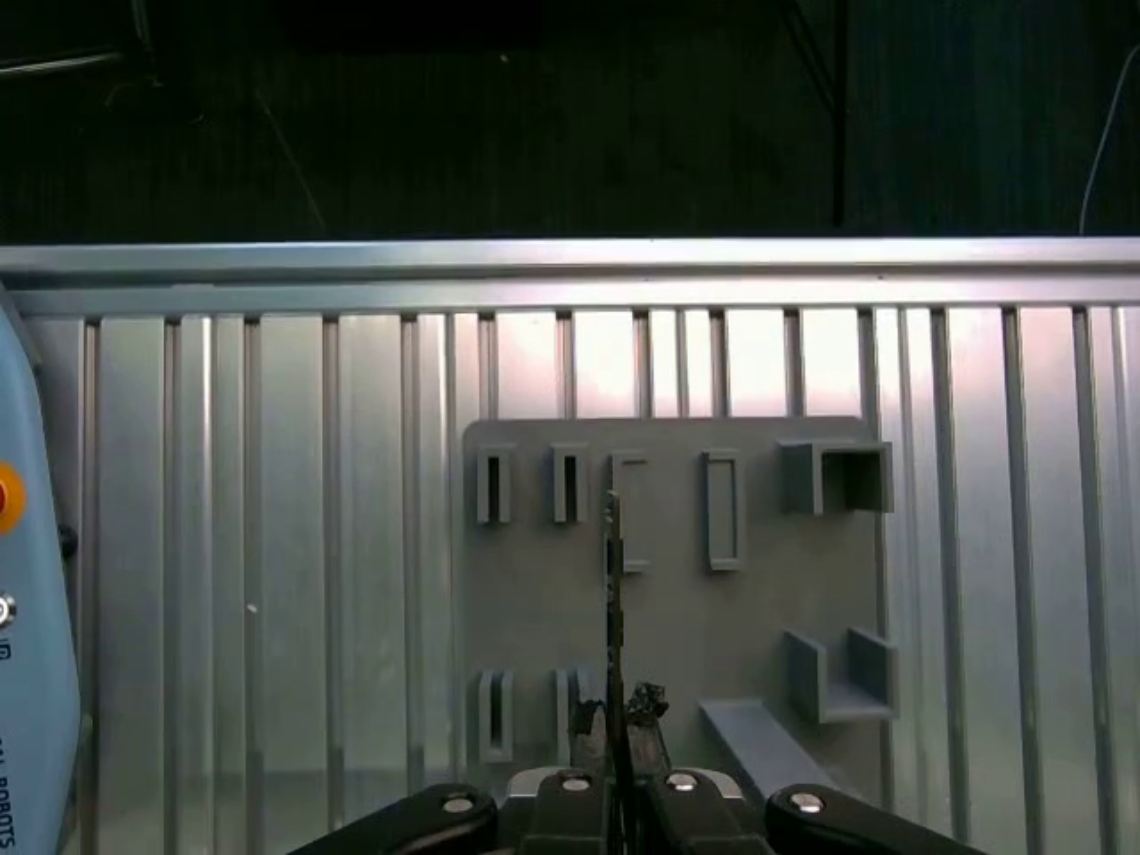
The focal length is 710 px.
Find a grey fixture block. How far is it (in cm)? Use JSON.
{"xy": [861, 695], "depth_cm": 33.1}
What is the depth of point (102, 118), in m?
1.138
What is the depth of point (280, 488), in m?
0.350
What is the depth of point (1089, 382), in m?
0.374
